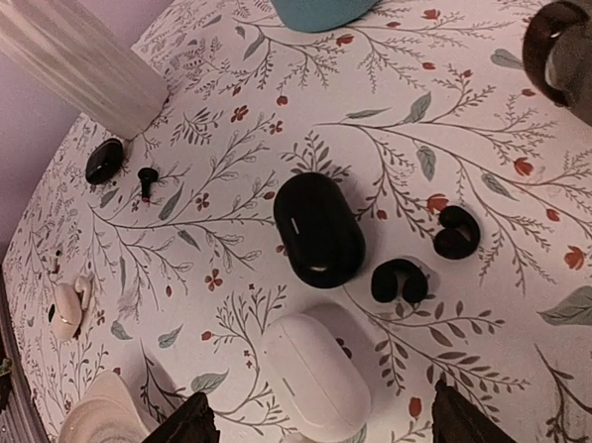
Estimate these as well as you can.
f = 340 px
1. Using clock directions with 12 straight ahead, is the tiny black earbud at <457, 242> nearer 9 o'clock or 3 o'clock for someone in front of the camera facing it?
9 o'clock
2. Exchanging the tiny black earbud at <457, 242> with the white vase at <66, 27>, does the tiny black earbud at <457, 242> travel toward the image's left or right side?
left
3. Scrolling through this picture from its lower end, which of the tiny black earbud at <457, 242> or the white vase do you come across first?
the tiny black earbud
